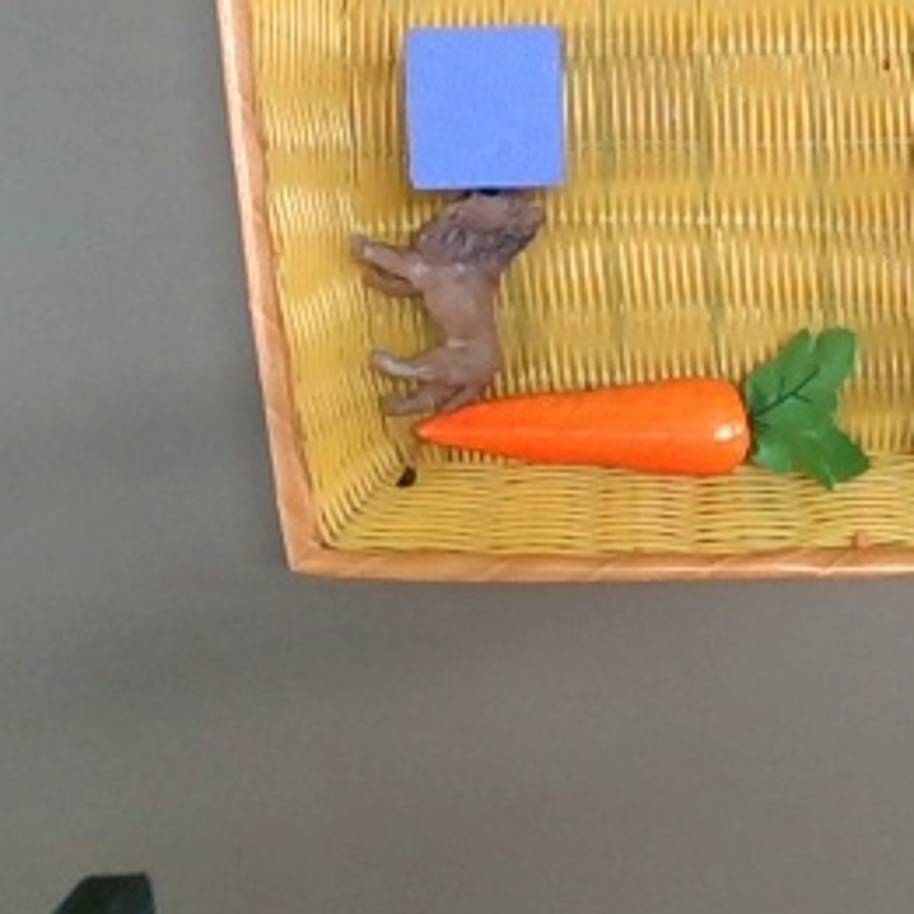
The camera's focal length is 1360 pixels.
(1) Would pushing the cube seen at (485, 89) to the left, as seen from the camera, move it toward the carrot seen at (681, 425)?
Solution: No
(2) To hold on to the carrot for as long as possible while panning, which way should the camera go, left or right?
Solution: Right
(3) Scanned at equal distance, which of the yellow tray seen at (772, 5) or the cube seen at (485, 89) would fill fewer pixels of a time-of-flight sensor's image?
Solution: The cube
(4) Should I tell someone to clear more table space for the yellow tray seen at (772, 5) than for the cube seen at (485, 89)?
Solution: Yes
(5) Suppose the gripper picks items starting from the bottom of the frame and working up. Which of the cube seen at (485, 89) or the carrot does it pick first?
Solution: The carrot
